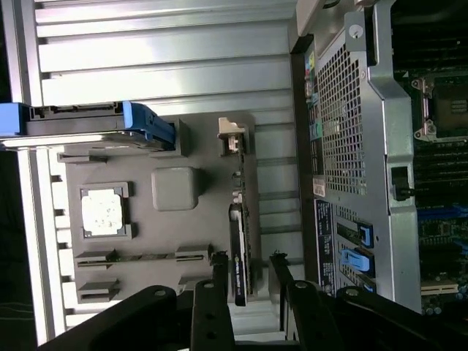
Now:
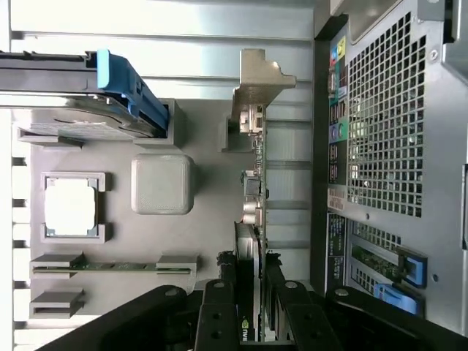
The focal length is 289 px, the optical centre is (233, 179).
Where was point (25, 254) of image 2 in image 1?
[68, 254]
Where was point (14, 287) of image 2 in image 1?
[61, 281]
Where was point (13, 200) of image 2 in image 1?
[54, 210]
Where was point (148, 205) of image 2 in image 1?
[164, 205]
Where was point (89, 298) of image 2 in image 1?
[123, 286]
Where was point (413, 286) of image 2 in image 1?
[365, 247]
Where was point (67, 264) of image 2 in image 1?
[104, 258]
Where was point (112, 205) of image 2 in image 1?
[135, 207]
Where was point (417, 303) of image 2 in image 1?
[370, 259]
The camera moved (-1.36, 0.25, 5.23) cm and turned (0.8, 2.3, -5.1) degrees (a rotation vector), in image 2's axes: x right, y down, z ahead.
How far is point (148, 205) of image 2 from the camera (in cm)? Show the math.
In image 1: (164, 205)
Lens distortion: small
Without the rotation = (164, 205) rotated by (-0.8, -2.3, 5.1) degrees = (149, 203)
Parallax in y = 203 - 205 = -2 px, too small to triangulate
Estimated depth ~ 13.3 cm
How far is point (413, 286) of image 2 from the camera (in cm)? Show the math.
In image 1: (365, 247)
Lens distortion: small
Without the rotation = (365, 247) rotated by (-0.8, -2.3, 5.1) degrees = (345, 261)
Parallax in x = 345 - 413 = -68 px
Pixels from centre = 345 - 233 = 112 px
Depth = (focal length * move right - pixels from centre * move ahead) / parallax = (289 * (-1.36) - 112 * 5.23) / (-68) = (-393.04 - 585.76) / (-68) = -978.8 / (-68) = 14.4 cm
